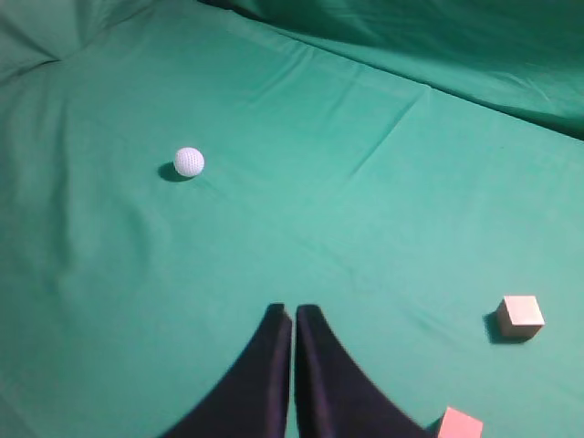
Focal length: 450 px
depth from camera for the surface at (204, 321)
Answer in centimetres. 48.3
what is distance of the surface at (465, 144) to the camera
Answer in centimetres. 63.0
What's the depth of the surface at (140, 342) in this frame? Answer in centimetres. 47.3
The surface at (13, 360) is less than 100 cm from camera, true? yep
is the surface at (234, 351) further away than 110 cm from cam nope
